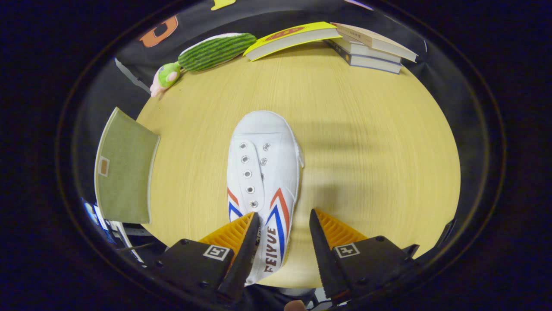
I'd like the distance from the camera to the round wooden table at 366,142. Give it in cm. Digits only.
16.6
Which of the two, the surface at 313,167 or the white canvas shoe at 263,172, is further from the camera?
surface at 313,167
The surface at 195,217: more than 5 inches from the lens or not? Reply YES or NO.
YES.
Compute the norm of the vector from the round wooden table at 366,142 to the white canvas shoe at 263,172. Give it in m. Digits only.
0.147
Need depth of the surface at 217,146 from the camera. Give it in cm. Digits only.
21.0
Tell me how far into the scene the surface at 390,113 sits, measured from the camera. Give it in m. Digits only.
0.173
